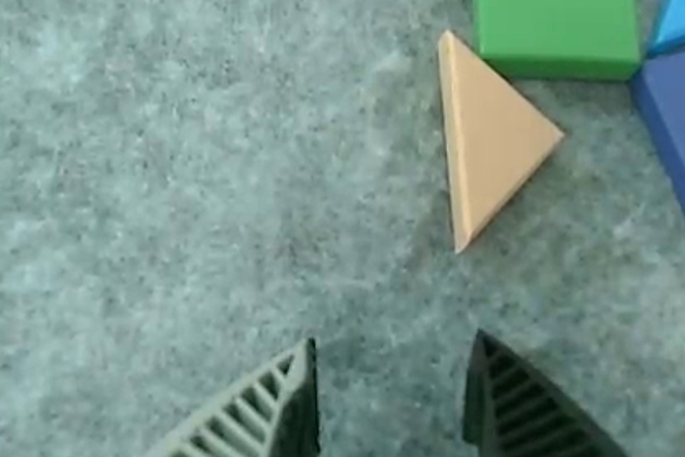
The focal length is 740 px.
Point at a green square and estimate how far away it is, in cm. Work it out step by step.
Position in the image: (556, 15)
Edge pixels: (473, 0), (634, 0)
Span in the image = 634 - 473 = 161 px
Real span ~ 3.5 cm
Distance = focal length * real span / span in the image = 740 * 3.5 / 161 = 16.1 cm
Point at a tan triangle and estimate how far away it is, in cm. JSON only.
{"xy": [501, 138], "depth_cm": 15.3}
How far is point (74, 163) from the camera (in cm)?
15.3
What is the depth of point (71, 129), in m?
0.154
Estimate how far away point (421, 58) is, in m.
0.166
